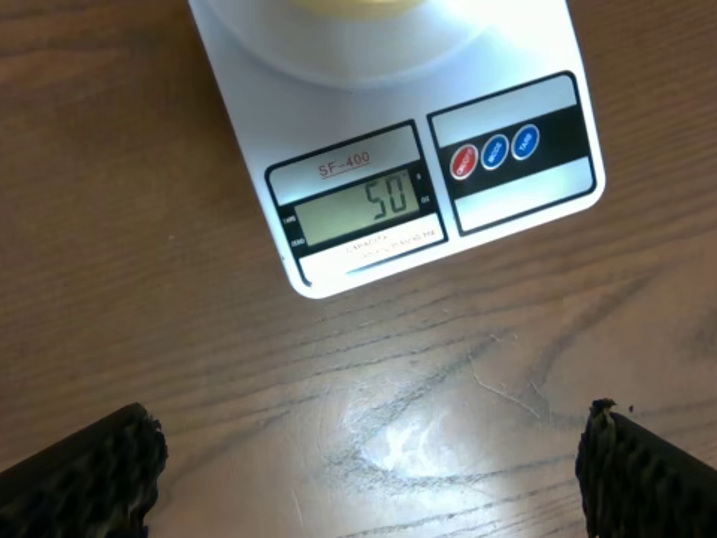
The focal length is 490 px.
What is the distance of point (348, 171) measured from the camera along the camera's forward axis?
0.207m

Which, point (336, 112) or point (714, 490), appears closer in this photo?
point (714, 490)

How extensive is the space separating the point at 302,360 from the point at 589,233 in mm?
153

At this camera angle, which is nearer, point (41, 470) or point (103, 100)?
point (41, 470)

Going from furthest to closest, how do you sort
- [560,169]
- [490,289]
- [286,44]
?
[490,289] > [560,169] > [286,44]

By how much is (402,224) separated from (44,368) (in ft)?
0.590

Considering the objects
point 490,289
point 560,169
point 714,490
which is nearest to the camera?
point 714,490

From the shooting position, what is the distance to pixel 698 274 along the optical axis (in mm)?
238

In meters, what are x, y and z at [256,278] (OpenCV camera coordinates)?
(-0.048, 0.005, 0.230)

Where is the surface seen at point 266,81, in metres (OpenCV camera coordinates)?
(-0.037, -0.076, 0.199)

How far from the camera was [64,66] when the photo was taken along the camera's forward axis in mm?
218

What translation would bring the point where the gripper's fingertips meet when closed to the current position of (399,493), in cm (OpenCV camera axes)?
(1.8, 7.9, 14.7)

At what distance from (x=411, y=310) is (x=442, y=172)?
0.067m

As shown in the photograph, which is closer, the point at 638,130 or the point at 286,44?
the point at 286,44

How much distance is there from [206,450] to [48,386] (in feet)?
0.261

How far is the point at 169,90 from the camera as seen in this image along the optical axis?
8.70 inches

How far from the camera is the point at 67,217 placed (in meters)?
0.225

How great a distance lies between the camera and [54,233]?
225 millimetres

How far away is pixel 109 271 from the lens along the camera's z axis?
227mm

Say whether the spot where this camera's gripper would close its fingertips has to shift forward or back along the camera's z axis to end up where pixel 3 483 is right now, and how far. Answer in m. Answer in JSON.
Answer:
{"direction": "back", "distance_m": 0.029}

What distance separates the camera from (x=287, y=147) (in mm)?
204

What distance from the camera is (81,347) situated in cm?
23.0

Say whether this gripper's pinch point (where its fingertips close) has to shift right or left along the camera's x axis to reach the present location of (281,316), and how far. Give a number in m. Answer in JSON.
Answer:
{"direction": "left", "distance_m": 0.039}

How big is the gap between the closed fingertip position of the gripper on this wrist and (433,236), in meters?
0.134

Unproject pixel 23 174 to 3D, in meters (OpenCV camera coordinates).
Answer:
(-0.151, -0.043, 0.222)

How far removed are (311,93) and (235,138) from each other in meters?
0.046

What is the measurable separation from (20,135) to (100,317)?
0.089 metres
